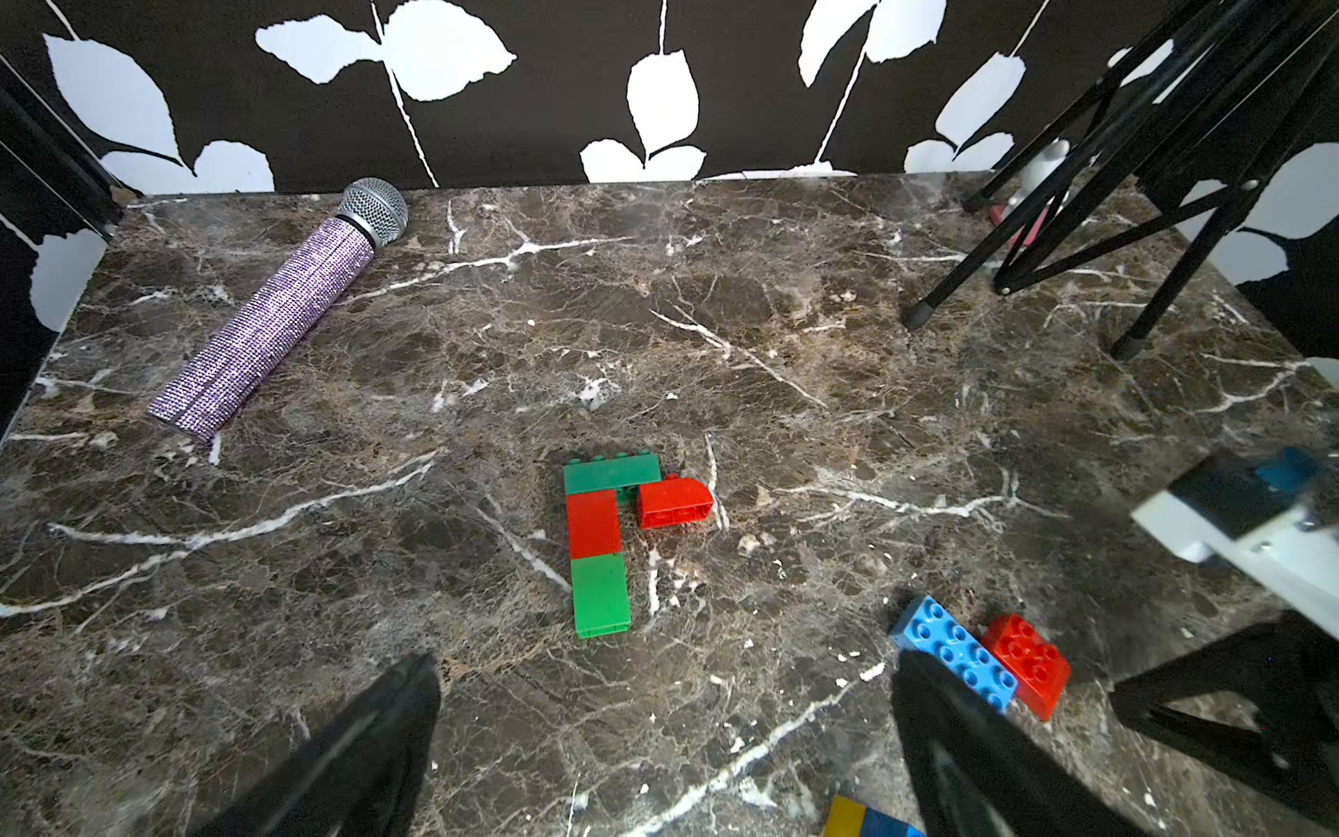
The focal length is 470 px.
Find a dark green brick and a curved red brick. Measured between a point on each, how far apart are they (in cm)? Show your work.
Dark green brick: at (612, 475), depth: about 30.9 cm
Curved red brick: at (675, 501), depth: about 30.4 cm
Difference across the image: about 4.4 cm
Depth difference = 30.9 - 30.4 = 0.5 cm
Total distance = sqrt(difference across the image^2 + depth difference^2) = sqrt(4.4^2 + 0.5^2) = 4.4 cm
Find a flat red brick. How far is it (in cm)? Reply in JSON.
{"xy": [593, 524], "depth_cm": 29.2}
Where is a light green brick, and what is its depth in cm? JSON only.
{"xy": [602, 593], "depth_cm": 27.3}
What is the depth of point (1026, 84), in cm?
52.1
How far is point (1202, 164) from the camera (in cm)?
58.4
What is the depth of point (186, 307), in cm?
38.1
